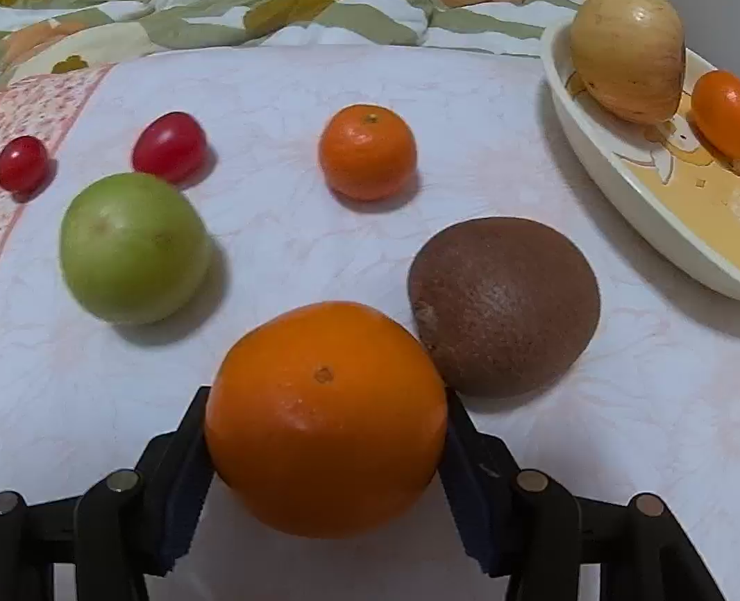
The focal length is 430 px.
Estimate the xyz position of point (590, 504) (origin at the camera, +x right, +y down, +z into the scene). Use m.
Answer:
(0.048, 0.043, 0.075)

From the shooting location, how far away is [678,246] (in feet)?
0.415

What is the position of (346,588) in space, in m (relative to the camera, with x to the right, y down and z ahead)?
(-0.004, 0.084, 0.104)

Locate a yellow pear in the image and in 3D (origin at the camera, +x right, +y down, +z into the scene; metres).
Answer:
(628, 54), at (0.119, -0.107, 0.141)

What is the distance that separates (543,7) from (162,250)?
80.0cm

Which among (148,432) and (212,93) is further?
(212,93)

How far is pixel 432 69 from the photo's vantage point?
20.5 cm

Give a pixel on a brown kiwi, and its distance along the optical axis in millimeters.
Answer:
(505,316), 103 millimeters

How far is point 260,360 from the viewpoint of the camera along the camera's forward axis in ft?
0.290

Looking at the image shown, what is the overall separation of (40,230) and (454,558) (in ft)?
0.718

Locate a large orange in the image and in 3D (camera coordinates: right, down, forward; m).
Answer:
[326,418], at (-0.008, 0.023, 0.082)

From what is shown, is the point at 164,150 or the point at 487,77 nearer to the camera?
the point at 164,150

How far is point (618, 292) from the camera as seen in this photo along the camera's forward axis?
0.488ft

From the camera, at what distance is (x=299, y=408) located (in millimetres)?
82

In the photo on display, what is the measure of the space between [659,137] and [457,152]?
0.128m

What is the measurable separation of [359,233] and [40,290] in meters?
0.139

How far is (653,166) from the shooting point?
0.174 meters

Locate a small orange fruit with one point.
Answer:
[730,113]

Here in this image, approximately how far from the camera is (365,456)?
0.271 feet

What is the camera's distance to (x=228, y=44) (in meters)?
0.537

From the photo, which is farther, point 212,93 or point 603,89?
point 212,93
